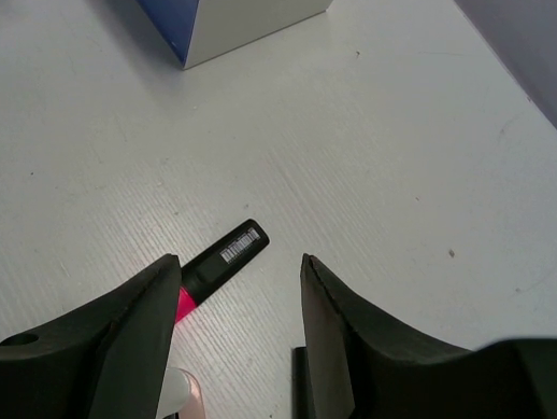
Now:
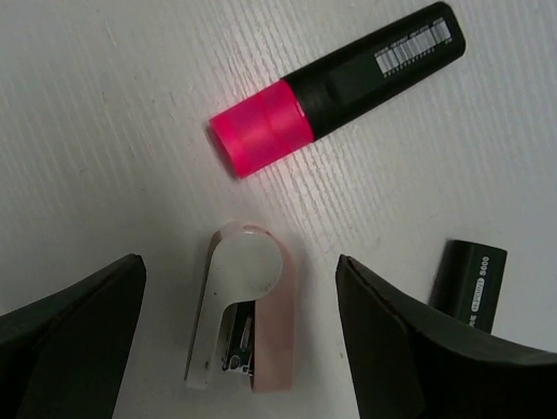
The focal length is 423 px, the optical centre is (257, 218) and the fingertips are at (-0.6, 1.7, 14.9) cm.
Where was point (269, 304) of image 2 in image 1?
[188, 414]
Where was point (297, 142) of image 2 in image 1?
[186, 310]
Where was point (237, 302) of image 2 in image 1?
[167, 415]
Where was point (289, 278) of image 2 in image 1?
[198, 396]
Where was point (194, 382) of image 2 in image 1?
out of view
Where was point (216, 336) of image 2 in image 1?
out of view
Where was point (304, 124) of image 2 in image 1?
[188, 298]
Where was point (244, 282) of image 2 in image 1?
[170, 399]
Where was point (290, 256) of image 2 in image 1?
[197, 381]
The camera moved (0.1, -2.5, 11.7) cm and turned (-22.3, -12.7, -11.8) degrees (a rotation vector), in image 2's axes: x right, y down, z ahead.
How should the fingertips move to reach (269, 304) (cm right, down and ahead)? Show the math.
In image 1: (188, 414)
Lens distortion: small
Without the rotation = (188, 414) rotated by (22.3, 12.7, 11.8) degrees = (266, 229)
Parallax in y = 229 - 304 = -75 px
Pixels from centre = 229 - 218 = 11 px
Depth = (focal length * move down - pixels from centre * move ahead) / parallax = (423 * (-2.5) - 11 * 11.7) / (-75) = (-1057.5 - 128.7) / (-75) = -1186.2 / (-75) = 15.8 cm
Right of the camera = (x - centre x) * depth / focal length = (269 - 257) * 15.8 / 423 = 0.4 cm
Down from the camera = (y - centre y) * depth / focal length = (304 - 218) * 15.8 / 423 = 3.2 cm
From the fingertips = (right, down, depth) - fingertips = (0.4, 3.2, 15.8) - (-0.6, 1.7, 14.9) = (1.0, 1.5, 0.9) cm
Between the fingers? maybe
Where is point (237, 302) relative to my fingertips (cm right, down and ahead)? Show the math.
In image 1: (167, 415)
Lens distortion: small
Without the rotation = (167, 415) rotated by (22.3, 12.7, 11.8) degrees = (248, 225)
Parallax in y = 225 - 302 = -77 px
Pixels from centre = 225 - 218 = 7 px
Depth = (focal length * move down - pixels from centre * move ahead) / parallax = (423 * (-2.5) - 7 * 11.7) / (-77) = (-1057.5 - 81.9) / (-77) = -1139.4 / (-77) = 14.8 cm
Right of the camera = (x - centre x) * depth / focal length = (237 - 257) * 14.8 / 423 = -0.7 cm
Down from the camera = (y - centre y) * depth / focal length = (302 - 218) * 14.8 / 423 = 2.9 cm
From the fingertips = (right, down, depth) - fingertips = (-0.7, 2.9, 14.8) - (-0.6, 1.7, 14.9) = (-0.1, 1.2, -0.1) cm
Between the fingers? yes
